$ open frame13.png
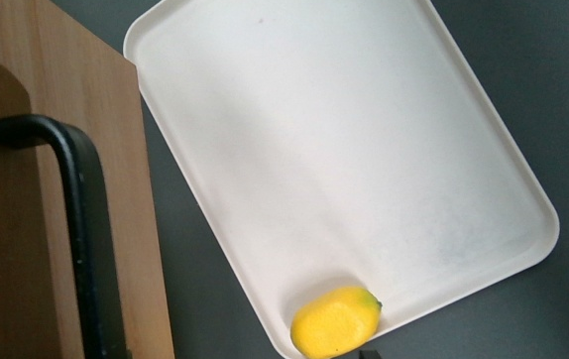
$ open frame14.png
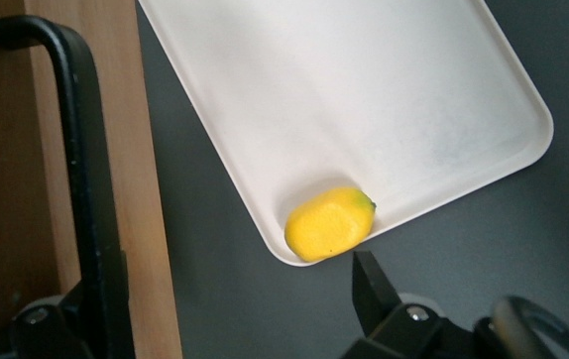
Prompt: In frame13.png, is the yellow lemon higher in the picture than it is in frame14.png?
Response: no

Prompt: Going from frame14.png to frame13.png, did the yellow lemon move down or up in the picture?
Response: down

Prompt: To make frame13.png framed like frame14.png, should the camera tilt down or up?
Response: down

